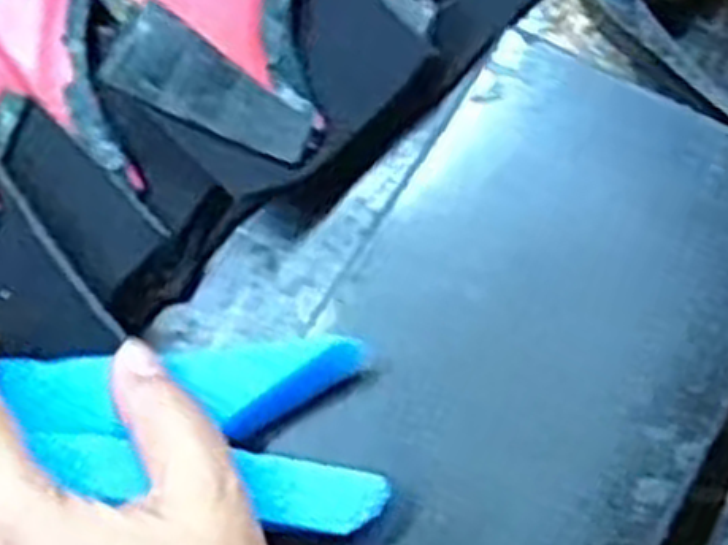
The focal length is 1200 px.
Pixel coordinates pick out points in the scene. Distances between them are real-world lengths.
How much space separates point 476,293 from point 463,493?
6.4cm

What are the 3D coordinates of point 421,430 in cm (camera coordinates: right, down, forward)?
(1.9, 4.8, 37.7)

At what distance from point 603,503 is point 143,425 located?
133mm

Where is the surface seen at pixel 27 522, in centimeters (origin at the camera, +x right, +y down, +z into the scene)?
(-8.0, 6.2, 33.1)

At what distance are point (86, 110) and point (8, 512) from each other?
0.484 ft

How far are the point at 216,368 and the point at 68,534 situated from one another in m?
0.071

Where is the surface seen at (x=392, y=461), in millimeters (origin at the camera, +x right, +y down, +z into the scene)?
(10, 57, 374)

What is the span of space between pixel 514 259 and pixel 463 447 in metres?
0.063

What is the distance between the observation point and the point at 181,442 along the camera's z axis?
352mm

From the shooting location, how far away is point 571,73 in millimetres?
406

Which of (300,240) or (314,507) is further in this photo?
(300,240)

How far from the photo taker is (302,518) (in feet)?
1.177

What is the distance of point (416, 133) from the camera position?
435 mm

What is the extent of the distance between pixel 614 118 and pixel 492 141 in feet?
0.138

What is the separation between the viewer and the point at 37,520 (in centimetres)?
33.1

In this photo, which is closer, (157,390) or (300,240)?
(157,390)

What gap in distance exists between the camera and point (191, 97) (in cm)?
41.2

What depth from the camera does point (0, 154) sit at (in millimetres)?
417

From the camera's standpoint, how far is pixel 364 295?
1.298 feet

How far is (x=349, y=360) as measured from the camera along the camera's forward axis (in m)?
0.372
